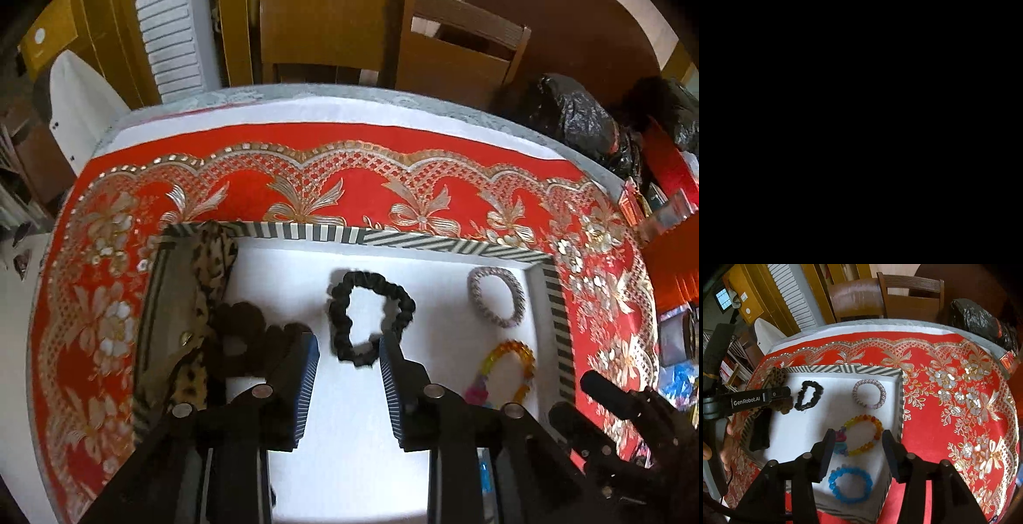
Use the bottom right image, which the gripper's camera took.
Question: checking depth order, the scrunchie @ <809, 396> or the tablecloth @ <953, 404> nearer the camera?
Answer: The nearer one is the tablecloth.

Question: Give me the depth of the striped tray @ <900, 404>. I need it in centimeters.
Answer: I'd estimate 16.6 centimeters.

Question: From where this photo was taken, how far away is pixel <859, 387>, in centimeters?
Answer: It's roughly 22.0 centimeters from the lens.

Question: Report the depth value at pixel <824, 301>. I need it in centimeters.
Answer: Roughly 65.9 centimeters.

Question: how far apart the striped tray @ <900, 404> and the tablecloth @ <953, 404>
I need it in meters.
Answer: It's about 0.111 meters.

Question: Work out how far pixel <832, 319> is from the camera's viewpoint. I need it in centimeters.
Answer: The camera is 79.9 centimeters from pixel <832, 319>.

